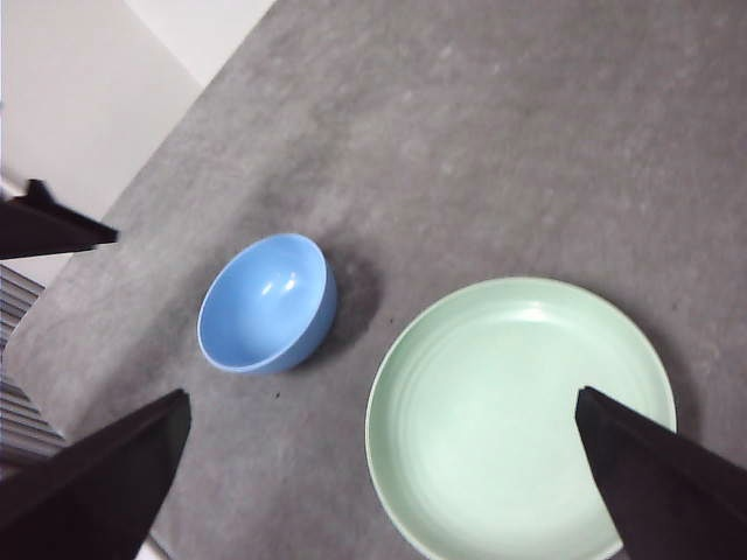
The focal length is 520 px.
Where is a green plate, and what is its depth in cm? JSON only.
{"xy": [479, 466], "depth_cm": 35.4}
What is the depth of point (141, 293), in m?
0.644
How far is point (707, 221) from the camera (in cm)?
37.2
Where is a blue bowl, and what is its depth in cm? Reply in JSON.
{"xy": [269, 308], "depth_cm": 51.9}
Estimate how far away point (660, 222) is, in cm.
38.8
